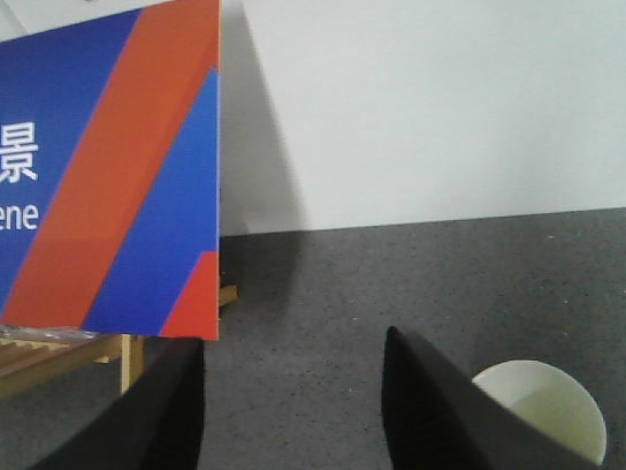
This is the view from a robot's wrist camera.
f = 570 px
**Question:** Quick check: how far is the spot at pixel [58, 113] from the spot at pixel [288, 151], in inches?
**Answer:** 9.3 in

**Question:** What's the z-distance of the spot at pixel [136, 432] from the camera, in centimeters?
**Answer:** 7.9 cm

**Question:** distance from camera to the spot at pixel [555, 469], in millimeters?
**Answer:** 73 mm

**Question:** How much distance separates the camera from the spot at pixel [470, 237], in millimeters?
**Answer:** 637 mm

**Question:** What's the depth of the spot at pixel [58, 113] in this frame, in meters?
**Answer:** 0.537 m

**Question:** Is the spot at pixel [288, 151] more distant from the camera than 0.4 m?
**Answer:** yes

